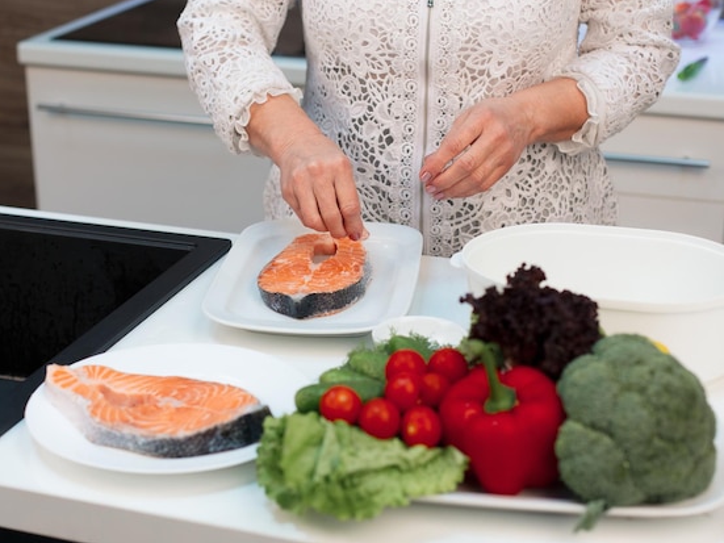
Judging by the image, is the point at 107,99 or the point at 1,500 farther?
the point at 107,99

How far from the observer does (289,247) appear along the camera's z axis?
4.74ft

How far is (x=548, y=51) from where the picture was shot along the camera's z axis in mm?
1579

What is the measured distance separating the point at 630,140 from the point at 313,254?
1.04 meters

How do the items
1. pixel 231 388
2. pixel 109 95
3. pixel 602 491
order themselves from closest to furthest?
1. pixel 602 491
2. pixel 231 388
3. pixel 109 95

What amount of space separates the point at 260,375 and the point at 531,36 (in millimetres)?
621

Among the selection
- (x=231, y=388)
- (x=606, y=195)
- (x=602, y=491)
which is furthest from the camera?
(x=606, y=195)

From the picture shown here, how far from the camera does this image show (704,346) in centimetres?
114

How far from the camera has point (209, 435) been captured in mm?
1042

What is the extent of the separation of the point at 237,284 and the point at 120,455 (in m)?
0.40

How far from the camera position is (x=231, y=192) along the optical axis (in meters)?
2.58

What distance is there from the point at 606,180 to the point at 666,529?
0.85m

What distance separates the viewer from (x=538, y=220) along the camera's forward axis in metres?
1.66

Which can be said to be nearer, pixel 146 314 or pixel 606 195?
pixel 146 314

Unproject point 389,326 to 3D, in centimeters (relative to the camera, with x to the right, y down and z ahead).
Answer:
(3, 6, 126)

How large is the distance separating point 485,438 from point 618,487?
0.10 meters

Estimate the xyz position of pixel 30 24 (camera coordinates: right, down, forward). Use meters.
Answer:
(-0.93, -0.70, 3.42)

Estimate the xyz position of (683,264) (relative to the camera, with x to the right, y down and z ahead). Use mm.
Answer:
(339, -7, 1288)

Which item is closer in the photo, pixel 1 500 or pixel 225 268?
pixel 1 500

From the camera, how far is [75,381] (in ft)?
3.64

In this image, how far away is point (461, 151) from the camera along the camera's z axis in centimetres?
141

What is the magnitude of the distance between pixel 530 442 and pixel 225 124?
0.72m

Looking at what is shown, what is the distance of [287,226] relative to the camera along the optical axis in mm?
1562
